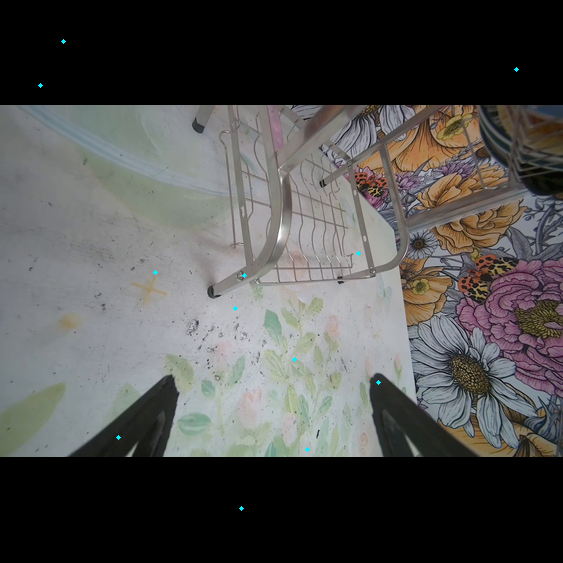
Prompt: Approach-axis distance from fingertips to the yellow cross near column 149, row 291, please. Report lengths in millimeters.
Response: 120 millimetres

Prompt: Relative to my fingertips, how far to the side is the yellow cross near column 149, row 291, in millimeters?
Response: left by 130 millimetres

